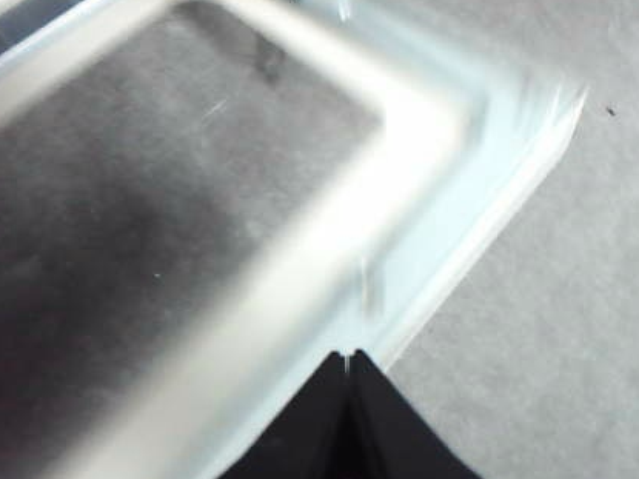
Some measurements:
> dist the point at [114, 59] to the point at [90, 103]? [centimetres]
Just about 2.1 centimetres.
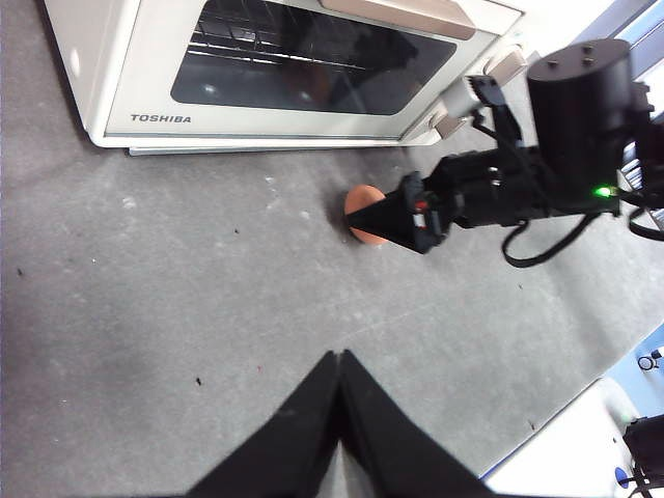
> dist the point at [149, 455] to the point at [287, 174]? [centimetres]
Just about 25.8 centimetres.
